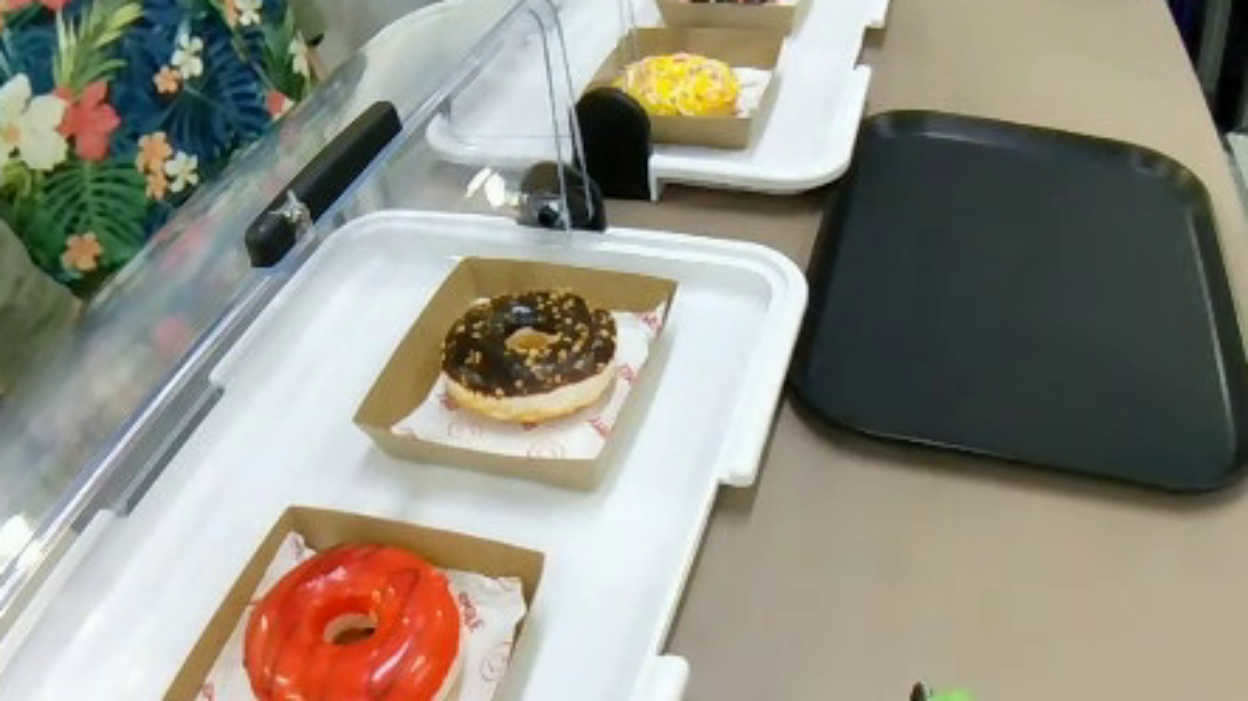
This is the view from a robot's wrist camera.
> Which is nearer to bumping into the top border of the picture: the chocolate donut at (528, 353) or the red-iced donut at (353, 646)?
The chocolate donut.
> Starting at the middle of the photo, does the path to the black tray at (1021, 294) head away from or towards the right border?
Towards.
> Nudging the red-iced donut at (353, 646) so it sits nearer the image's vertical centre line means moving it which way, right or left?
Right.
